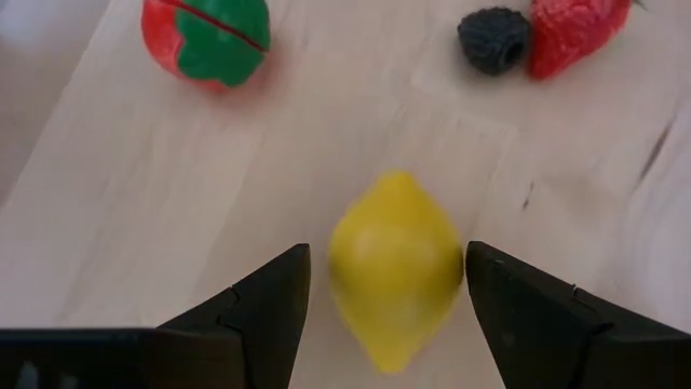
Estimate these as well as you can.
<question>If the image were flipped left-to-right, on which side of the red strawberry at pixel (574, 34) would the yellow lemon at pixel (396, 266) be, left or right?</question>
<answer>Right</answer>
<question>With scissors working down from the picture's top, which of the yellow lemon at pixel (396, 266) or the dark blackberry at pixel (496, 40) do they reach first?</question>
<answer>The dark blackberry</answer>
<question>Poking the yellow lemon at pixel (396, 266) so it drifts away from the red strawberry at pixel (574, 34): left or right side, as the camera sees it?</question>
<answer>Right</answer>
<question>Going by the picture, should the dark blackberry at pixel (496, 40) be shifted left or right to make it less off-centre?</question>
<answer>Left</answer>
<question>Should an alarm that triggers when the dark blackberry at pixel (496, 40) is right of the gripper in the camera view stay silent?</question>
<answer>No</answer>
